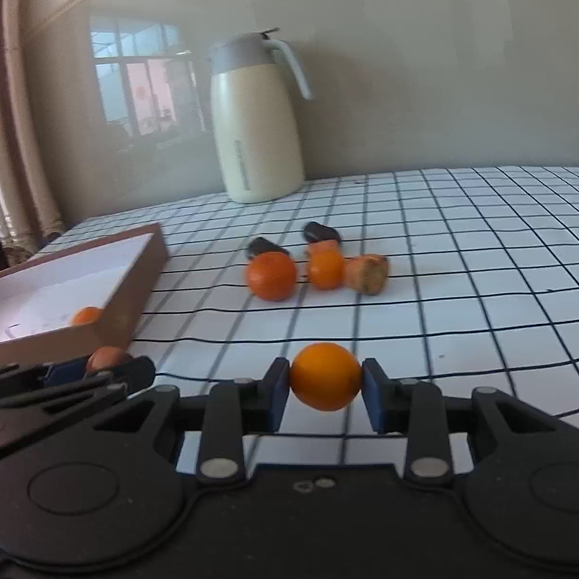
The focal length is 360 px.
<question>To pick up the round orange fruit located at (x=326, y=376), how wide is it across?</question>
<answer>2.8 cm</answer>
<question>the round orange fruit located at (x=326, y=376) vs the box located at (x=71, y=335), which is further away</question>
<answer>the box</answer>
<question>Give the depth of the desk located at (x=526, y=268) relative to the camera.</question>
<answer>28.0 cm</answer>
